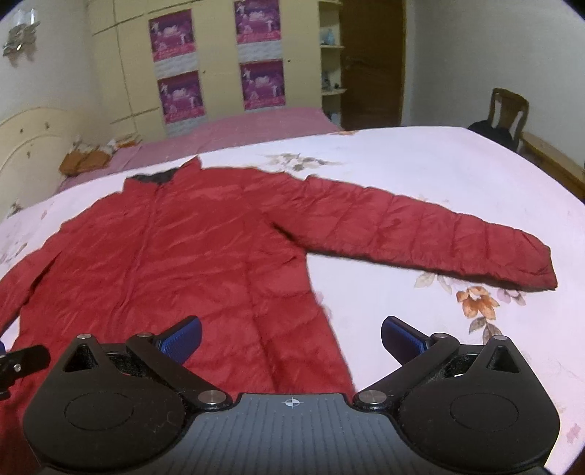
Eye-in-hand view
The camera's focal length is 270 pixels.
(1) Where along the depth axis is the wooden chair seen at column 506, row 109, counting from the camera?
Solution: about 148.5 centimetres
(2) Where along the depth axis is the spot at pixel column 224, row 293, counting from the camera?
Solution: about 27.8 centimetres
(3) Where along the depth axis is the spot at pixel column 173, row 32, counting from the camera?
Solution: about 160.9 centimetres
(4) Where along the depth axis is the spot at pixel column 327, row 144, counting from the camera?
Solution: about 62.0 centimetres
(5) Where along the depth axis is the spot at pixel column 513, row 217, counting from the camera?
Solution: about 37.4 centimetres
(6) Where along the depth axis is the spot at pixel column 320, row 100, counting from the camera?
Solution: about 233.0 centimetres
